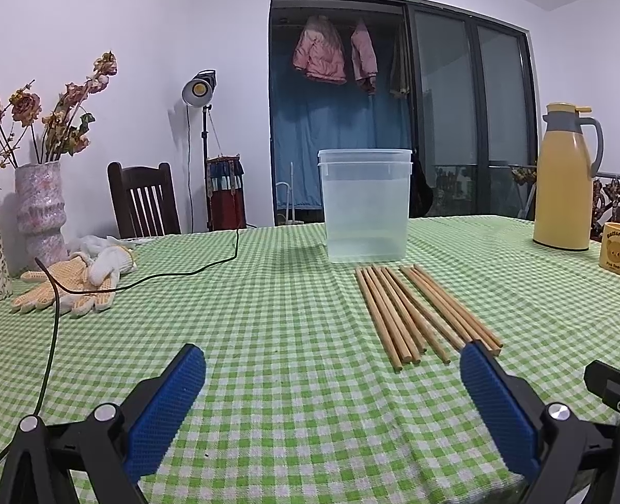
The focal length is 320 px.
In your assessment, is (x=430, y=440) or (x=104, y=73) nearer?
(x=430, y=440)

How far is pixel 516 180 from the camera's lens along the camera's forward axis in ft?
6.727

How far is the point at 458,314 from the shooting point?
0.298 metres

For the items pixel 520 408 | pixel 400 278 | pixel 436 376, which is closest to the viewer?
pixel 520 408

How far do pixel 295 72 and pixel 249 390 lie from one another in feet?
11.183

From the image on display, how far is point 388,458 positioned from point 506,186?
2.910 meters

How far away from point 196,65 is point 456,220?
1.894 m

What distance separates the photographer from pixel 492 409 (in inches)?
3.08

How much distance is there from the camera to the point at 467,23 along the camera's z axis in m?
1.951

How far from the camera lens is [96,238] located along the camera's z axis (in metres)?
0.663

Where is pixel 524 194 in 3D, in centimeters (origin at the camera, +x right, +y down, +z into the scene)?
(193.7, -53.7, 237.3)

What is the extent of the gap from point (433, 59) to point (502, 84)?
71.0 centimetres

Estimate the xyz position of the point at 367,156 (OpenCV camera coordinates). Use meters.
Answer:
(0.084, -0.142, 0.454)

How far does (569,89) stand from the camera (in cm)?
202.1

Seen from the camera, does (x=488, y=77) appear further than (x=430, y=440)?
Yes

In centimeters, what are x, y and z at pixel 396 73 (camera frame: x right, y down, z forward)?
(84.2, -181.1, 276.7)

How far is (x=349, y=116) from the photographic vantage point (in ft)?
10.554

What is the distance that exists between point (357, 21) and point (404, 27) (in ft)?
1.897

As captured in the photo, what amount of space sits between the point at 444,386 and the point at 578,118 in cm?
63.7

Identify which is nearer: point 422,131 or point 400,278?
point 400,278

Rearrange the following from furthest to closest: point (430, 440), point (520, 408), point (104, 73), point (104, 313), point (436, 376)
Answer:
point (104, 73)
point (104, 313)
point (436, 376)
point (430, 440)
point (520, 408)

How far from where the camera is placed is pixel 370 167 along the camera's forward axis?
0.460 meters

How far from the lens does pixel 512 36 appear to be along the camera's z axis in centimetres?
199.6
